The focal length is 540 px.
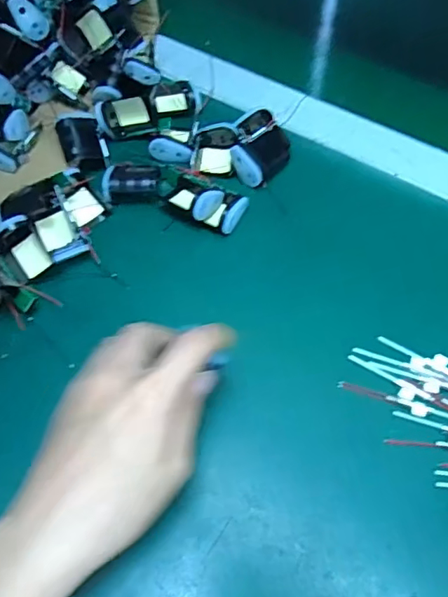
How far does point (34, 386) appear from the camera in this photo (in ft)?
1.235

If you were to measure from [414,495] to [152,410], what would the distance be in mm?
178

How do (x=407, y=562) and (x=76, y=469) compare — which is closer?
(x=76, y=469)

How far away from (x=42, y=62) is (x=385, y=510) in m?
0.419

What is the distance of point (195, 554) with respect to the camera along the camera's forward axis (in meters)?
0.315

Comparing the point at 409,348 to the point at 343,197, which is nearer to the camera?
the point at 409,348

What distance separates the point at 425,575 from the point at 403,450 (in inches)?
2.71

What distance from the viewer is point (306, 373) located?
1.186 feet

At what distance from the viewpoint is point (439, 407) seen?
348 mm

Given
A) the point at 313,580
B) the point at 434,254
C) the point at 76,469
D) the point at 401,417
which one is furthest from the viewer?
the point at 434,254

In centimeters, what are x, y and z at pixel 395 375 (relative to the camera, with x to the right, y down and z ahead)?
(11.5, 5.2, 35.9)

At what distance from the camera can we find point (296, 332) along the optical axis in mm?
381

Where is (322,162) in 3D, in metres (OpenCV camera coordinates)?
(0.082, -0.112, 0.442)

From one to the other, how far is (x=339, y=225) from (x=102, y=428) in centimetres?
25.3

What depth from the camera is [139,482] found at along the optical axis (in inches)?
9.72

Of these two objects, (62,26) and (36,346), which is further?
(62,26)

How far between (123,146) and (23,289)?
0.515 feet

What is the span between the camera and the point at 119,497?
0.240 m

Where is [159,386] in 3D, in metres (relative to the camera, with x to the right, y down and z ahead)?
(-0.031, 0.043, 0.261)

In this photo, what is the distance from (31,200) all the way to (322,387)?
24.8cm

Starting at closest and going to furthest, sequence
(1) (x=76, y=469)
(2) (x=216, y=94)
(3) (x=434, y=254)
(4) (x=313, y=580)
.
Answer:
(1) (x=76, y=469), (4) (x=313, y=580), (3) (x=434, y=254), (2) (x=216, y=94)

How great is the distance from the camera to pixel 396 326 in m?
0.381

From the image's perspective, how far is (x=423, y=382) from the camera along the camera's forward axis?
0.356m
